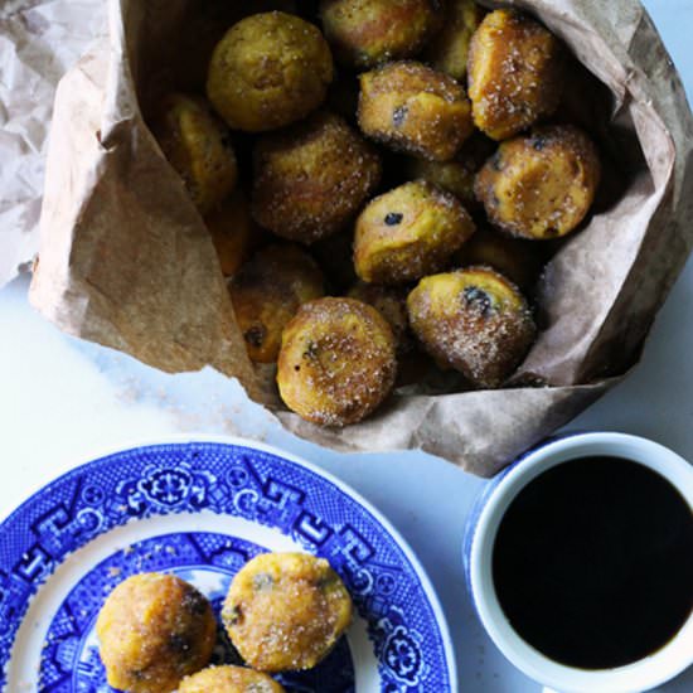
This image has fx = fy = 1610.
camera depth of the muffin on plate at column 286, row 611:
577 mm
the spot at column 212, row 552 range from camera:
612 mm
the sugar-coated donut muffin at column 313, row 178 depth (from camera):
545 mm
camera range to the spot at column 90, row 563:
613 mm
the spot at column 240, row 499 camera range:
606 mm
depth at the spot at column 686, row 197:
524 mm
